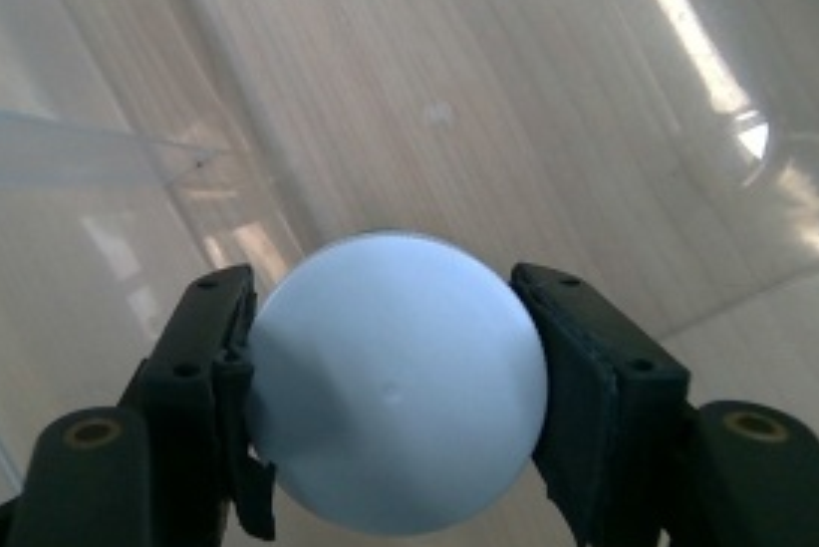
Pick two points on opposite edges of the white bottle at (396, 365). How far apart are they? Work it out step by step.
Real size ≈ 3.7 cm
Opposite edges: (396, 234), (396, 533)
Size in pixels = 533 - 234 = 299 px
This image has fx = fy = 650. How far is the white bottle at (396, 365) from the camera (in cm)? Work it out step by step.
Distance from the camera = focal length · real size / size in pixels = 650 · 3.7 / 299 = 8.0 cm
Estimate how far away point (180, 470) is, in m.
0.072
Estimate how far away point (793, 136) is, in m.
0.143
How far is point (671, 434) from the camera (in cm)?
6.9
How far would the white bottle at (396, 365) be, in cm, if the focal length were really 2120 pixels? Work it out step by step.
Distance from the camera = focal length · real size / size in pixels = 2120 · 3.7 / 299 = 26.2 cm
